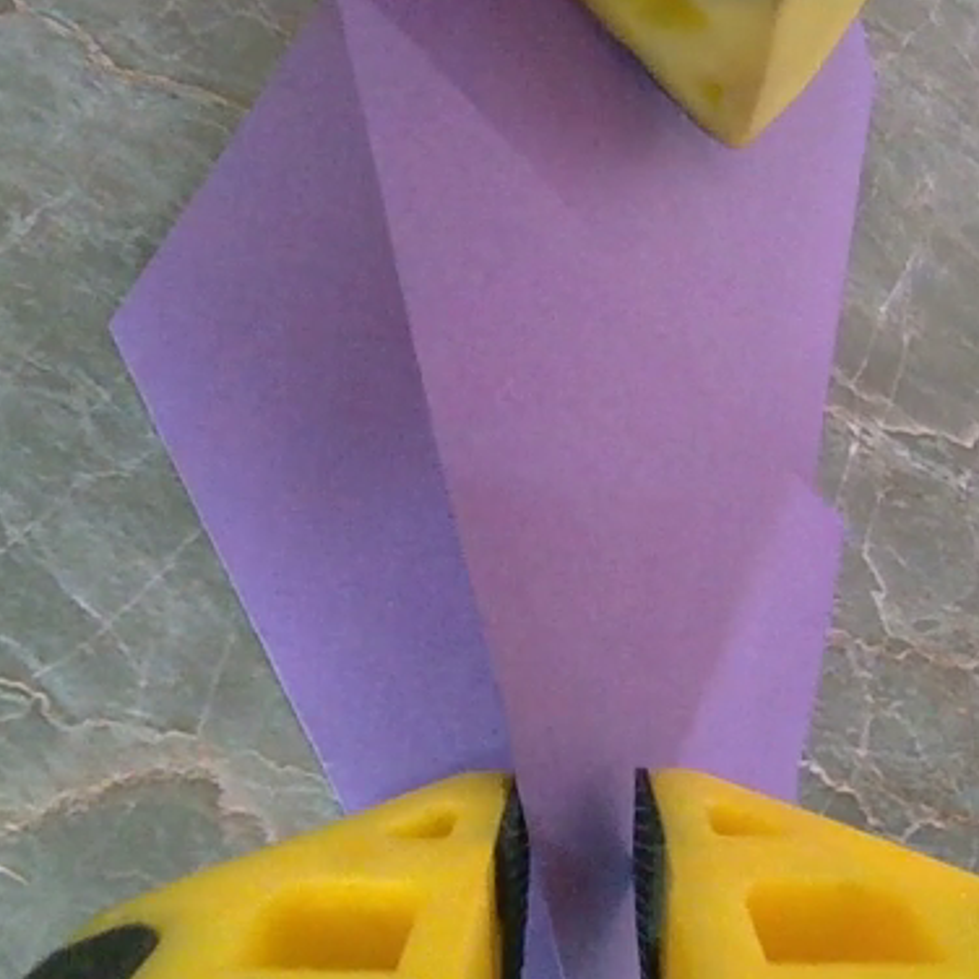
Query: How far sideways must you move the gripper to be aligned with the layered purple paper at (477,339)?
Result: 11 mm to the left.
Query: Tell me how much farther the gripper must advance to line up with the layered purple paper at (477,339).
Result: 29 mm.
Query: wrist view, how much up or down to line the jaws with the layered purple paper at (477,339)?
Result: 36 mm up.
